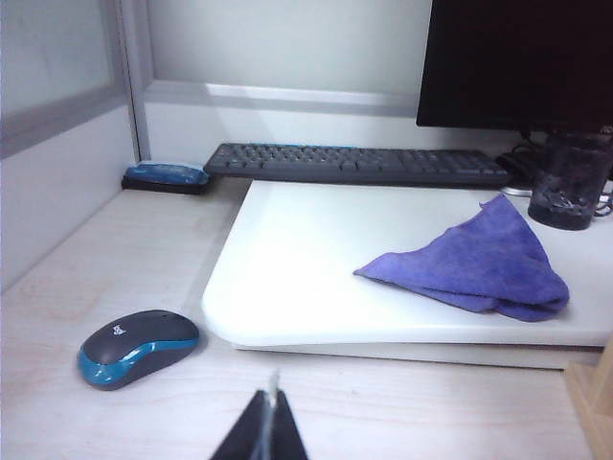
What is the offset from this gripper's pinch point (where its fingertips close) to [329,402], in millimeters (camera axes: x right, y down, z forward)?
(21, 95, 245)

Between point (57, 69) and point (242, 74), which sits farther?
point (242, 74)

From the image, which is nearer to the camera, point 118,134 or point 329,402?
point 329,402

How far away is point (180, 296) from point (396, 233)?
244mm

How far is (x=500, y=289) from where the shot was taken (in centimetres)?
35.1

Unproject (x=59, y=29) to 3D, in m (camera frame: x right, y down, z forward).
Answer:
(-0.307, -0.243, 0.525)

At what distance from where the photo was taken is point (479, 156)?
696 mm

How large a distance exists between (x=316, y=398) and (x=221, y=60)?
1.942 feet

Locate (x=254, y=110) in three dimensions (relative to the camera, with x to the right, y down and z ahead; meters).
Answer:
(-0.102, -0.204, 0.735)

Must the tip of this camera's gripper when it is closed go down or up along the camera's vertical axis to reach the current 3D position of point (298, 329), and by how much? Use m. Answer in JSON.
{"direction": "down", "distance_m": 0.038}

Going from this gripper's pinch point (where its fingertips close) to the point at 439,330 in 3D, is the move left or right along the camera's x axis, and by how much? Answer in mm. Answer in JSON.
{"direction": "right", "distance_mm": 109}

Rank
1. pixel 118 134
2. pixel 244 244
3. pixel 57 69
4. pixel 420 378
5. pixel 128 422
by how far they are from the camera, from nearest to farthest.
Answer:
pixel 128 422
pixel 420 378
pixel 244 244
pixel 57 69
pixel 118 134

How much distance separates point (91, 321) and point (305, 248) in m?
0.21

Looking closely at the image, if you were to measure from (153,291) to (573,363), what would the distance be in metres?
0.40

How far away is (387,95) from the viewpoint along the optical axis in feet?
2.37

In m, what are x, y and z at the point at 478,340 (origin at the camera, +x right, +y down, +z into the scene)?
(0.133, 0.089, 0.354)

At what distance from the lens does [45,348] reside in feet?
1.23

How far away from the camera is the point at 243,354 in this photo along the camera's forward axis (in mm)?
383

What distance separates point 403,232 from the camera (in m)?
0.49

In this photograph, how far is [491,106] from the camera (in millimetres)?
622

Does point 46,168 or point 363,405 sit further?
point 46,168

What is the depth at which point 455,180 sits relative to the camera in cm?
62.2

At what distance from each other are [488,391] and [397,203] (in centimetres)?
27.2

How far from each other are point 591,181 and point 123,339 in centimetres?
52.0

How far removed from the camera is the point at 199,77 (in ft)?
2.45

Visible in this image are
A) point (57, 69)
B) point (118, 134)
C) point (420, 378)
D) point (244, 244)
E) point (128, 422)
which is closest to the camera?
point (128, 422)

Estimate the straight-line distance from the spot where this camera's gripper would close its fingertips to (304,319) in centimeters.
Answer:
25.1
